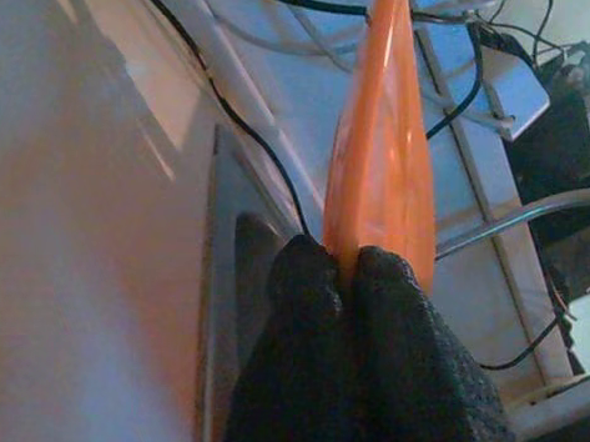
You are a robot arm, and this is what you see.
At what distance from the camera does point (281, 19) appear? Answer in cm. 45.7
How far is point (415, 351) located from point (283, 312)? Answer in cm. 2.0
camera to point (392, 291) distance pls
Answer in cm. 7.4
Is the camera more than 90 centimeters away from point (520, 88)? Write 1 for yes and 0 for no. 0
